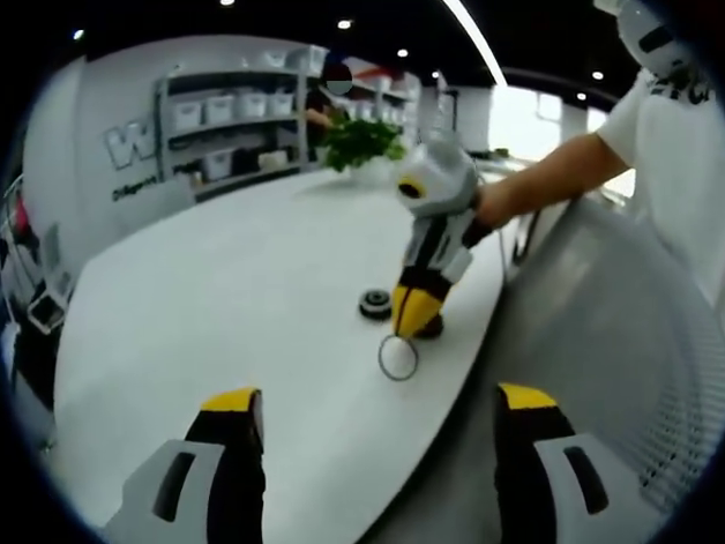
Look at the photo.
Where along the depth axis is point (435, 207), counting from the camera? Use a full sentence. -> Along the camera's viewing axis, point (435, 207) is 21.7 centimetres out.
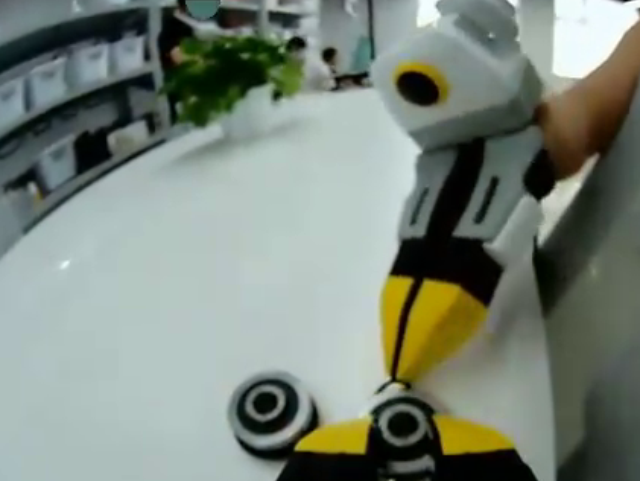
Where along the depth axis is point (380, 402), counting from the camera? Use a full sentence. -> Along the camera's viewing axis, point (380, 402) is 12.5 centimetres out.
